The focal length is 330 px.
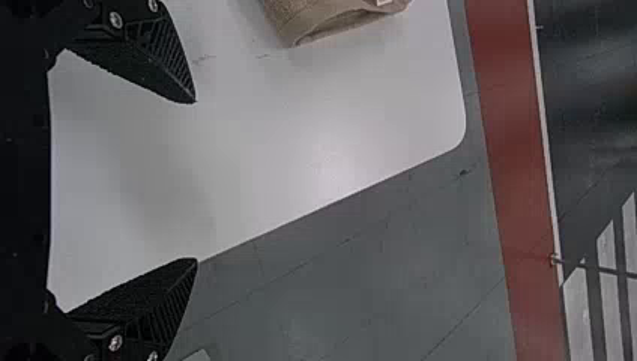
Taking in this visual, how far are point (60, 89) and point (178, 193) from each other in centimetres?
8.9

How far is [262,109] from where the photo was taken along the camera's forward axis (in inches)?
10.27

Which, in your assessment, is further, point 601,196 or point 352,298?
point 601,196

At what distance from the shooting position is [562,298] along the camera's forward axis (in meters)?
2.81

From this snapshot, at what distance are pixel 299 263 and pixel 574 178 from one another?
2.98 meters

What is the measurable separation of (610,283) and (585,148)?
168.1cm

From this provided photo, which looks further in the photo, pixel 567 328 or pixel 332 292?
pixel 567 328

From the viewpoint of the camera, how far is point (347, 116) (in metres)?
0.31

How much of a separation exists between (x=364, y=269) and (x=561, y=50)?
2.73m

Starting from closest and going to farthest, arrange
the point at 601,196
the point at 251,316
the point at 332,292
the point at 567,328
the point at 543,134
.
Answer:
the point at 251,316, the point at 332,292, the point at 543,134, the point at 567,328, the point at 601,196

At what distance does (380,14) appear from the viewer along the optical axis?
32.4 centimetres

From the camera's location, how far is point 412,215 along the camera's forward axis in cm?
160.3

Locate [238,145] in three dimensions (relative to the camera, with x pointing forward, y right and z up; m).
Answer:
(0.250, -0.065, 0.026)

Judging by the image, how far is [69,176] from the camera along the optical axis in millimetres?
191

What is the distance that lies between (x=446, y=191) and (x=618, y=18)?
3819 mm

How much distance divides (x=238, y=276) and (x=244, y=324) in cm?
16.7

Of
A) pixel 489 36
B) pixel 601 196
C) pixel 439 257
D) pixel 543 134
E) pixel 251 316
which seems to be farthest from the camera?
pixel 601 196

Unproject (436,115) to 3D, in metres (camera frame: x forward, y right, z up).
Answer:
(0.391, 0.136, 0.077)

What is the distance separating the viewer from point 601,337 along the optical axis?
3.44 meters

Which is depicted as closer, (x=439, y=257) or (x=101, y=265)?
(x=101, y=265)

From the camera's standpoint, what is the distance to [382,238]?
147.8 cm

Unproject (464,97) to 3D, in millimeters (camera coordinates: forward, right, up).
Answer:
(1882, 821, 475)

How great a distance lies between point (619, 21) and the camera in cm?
373.9
